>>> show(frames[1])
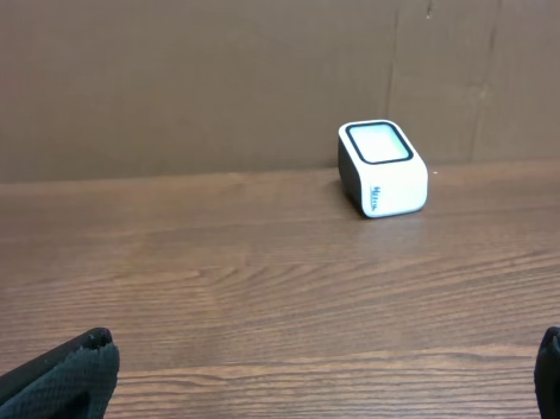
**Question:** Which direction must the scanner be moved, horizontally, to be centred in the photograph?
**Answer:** Left

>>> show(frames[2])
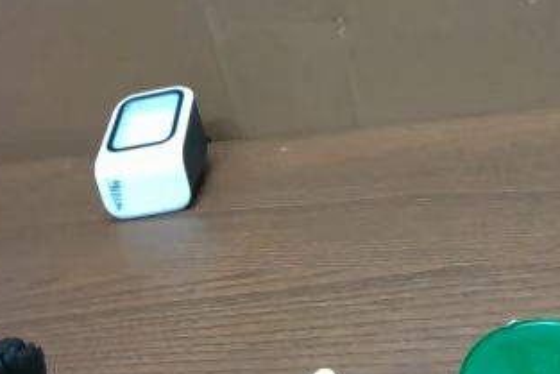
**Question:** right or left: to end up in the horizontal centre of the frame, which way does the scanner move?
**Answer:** Right

